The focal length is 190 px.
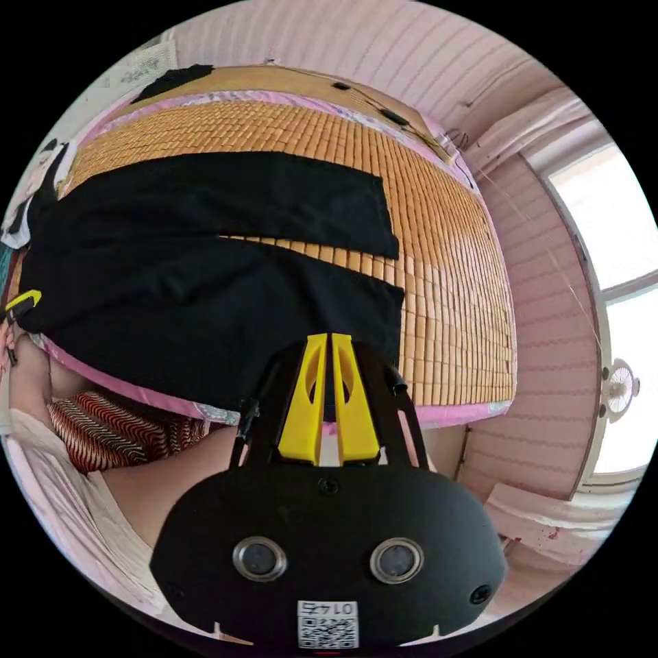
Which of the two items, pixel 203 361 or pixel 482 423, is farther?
pixel 482 423

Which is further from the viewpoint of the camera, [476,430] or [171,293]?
[476,430]

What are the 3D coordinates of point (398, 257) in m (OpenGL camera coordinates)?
(0.128, 0.143, -0.324)

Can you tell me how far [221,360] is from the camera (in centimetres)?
21.9

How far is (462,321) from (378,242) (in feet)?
0.832

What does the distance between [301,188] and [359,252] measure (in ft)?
0.508

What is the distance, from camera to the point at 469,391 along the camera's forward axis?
1.130 feet

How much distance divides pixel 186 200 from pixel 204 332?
22.2 centimetres

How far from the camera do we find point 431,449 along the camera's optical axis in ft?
3.004

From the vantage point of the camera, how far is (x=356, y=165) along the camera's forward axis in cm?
34.0

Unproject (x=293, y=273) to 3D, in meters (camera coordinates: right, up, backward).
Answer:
(-0.050, 0.085, -0.257)

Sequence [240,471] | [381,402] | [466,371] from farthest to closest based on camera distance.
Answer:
[466,371]
[381,402]
[240,471]

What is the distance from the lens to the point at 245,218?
23.8cm

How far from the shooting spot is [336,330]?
26.6 cm

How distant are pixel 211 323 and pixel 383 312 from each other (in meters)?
0.248

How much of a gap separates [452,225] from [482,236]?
0.198 meters

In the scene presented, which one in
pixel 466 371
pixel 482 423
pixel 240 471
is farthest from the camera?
pixel 482 423

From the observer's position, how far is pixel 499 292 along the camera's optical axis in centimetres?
45.9

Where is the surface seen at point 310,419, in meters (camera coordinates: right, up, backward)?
(-0.007, -0.032, -0.068)

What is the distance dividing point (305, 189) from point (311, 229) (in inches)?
3.52

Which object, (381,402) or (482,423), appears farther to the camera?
(482,423)

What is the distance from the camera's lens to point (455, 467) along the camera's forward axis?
0.952 metres

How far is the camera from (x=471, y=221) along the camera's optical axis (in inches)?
18.72
